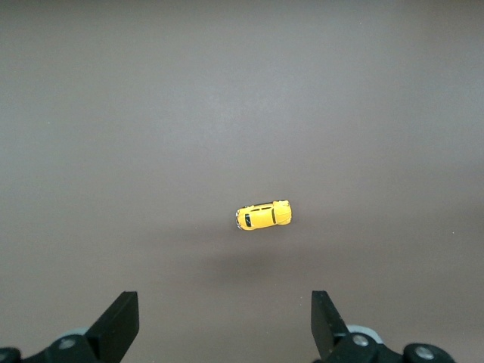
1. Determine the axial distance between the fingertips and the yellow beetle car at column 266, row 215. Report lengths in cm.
Something like 39.6 cm.
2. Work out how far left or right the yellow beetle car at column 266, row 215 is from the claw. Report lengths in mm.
Should be 52 mm to the right.
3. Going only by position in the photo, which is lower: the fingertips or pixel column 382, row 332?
In the photo, pixel column 382, row 332 appears lower than the fingertips.
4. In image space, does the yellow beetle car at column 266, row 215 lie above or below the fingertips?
The yellow beetle car at column 266, row 215 appears above the fingertips in the image.
